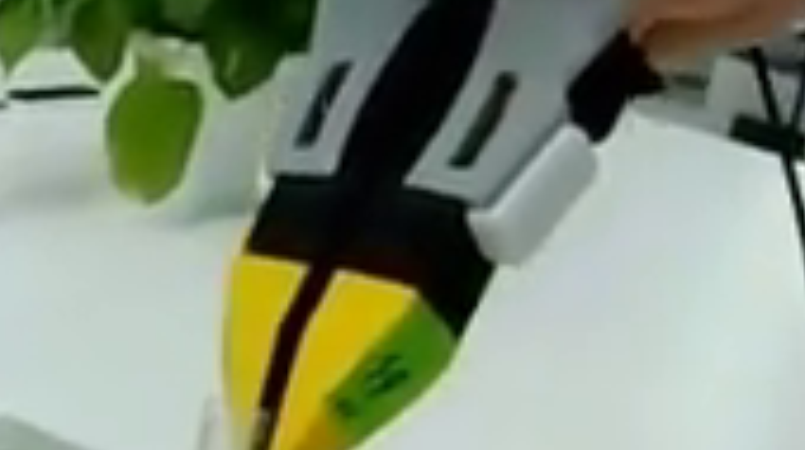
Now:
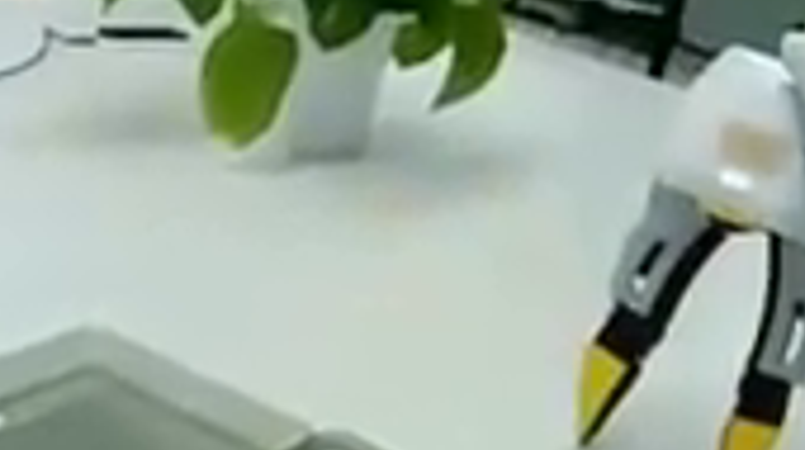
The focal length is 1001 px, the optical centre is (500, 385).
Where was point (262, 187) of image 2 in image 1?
[172, 244]
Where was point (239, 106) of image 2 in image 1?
[146, 163]
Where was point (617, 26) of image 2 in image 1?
hidden
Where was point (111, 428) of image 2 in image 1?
out of view
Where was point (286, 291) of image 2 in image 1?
[201, 353]
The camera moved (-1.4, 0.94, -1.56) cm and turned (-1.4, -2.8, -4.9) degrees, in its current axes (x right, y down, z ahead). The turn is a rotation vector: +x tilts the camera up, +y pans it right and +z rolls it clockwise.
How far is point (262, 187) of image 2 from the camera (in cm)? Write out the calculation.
Same point in image 1: (172, 244)
Lens distortion: too large to triangulate
Depth by eye ≈ 68.5 cm
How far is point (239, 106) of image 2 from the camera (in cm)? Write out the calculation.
Same point in image 1: (146, 163)
Lens distortion: too large to triangulate
Depth by eye ≈ 68.0 cm
